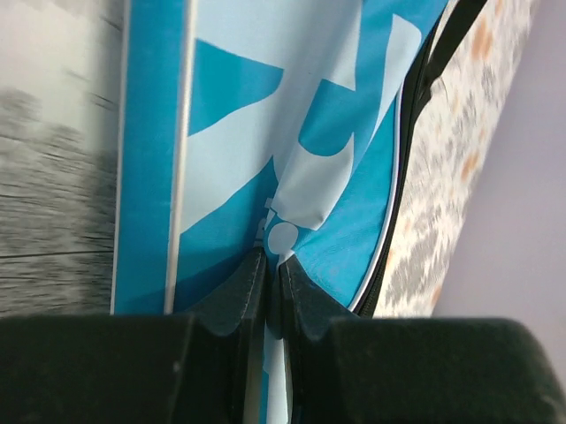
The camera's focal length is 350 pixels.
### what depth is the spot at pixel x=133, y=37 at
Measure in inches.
3.7

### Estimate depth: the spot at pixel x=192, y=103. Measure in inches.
4.2

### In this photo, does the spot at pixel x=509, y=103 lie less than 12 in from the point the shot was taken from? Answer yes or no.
no

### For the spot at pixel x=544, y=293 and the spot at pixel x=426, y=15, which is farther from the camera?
spot at pixel x=544, y=293

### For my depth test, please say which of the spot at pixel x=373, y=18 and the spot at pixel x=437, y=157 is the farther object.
spot at pixel x=437, y=157

